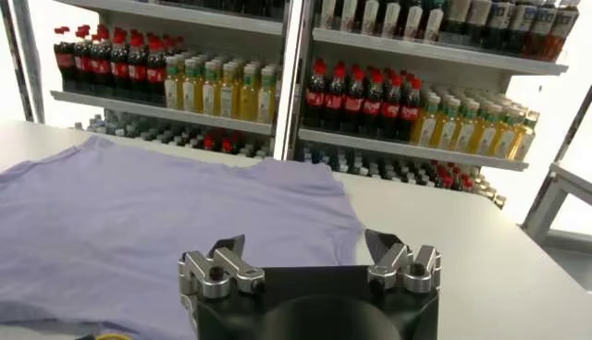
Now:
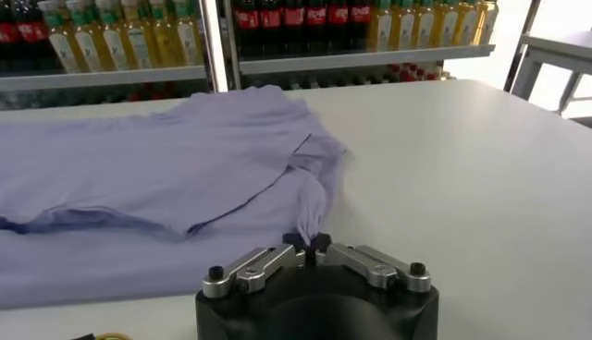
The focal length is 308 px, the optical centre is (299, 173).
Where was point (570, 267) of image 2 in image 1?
out of view
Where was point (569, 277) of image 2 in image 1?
out of view
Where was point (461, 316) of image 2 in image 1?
out of view
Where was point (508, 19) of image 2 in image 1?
[554, 140]
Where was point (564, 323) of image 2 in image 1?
out of view
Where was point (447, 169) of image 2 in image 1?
hidden
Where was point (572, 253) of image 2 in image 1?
out of view
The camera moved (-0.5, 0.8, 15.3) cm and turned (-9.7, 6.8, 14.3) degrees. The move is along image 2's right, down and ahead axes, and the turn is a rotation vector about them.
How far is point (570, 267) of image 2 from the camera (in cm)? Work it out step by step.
Match in image 1: out of view, so can't triangulate
Estimated depth: about 19.7 cm
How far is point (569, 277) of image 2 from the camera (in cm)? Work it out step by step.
Match in image 1: out of view, so can't triangulate
Estimated depth: about 19.1 cm
